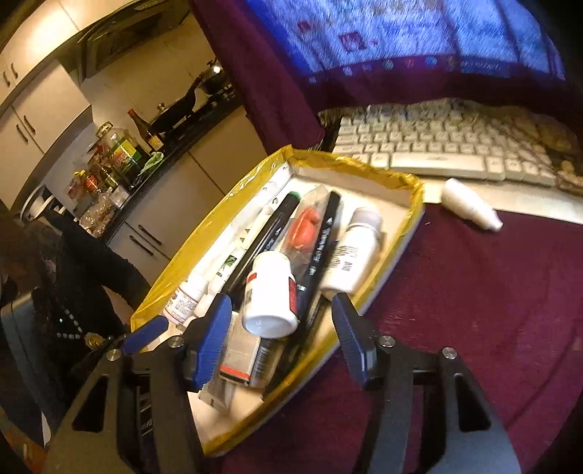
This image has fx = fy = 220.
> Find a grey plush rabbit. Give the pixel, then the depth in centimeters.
Not in view
> At which pixel can you see a white keyboard, and how far away, in centimeters?
x=437, y=145, 18.2 cm
> Give the pixel coordinates of a small white bottle.
x=470, y=208
> Locate any black pens with one point.
x=321, y=248
> what is distance of point x=336, y=392 to the camera
In centimeters, please. Leave out the unit.
12.9
